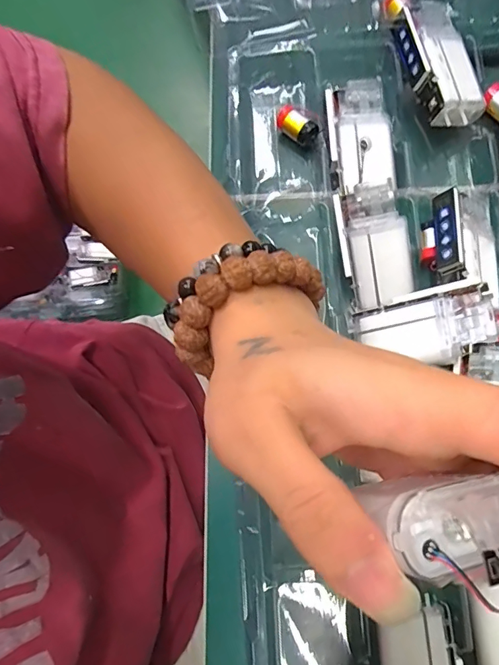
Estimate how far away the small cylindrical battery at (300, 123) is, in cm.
31.4
